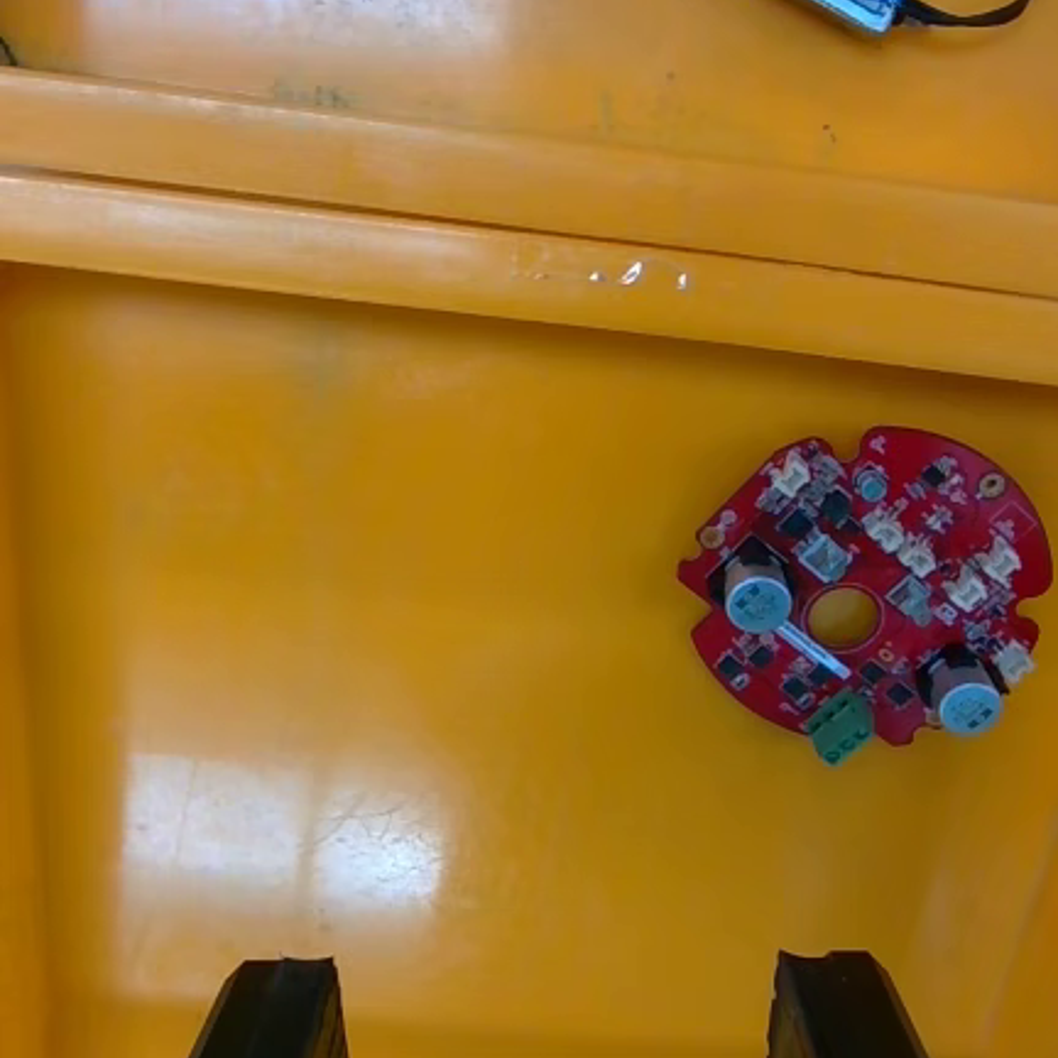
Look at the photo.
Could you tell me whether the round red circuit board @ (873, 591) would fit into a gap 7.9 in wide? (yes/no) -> Yes
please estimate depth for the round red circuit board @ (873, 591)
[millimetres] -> 246
